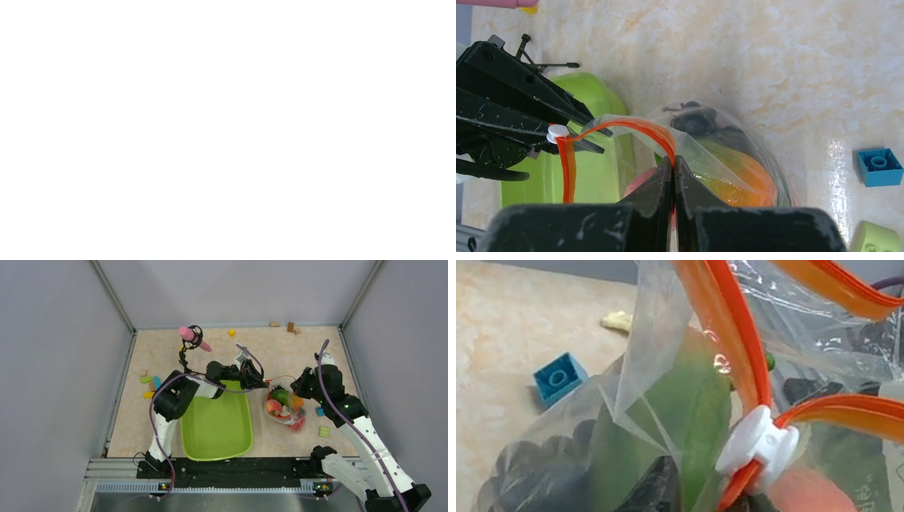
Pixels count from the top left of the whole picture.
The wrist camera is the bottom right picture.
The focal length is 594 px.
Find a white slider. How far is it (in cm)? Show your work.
Position in the image: (760, 443)
Edge pixels: (730, 434), (791, 464)
Size in pixels = sqrt((791 - 730)^2 + (464 - 434)^2) = 68 px
Real size: about 1.4 cm
Depth = focal length * real size / size in pixels = 594 * 1.4 / 68 = 12.2 cm
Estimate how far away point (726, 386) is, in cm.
14.1
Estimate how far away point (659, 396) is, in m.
0.157
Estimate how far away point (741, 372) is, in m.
0.128
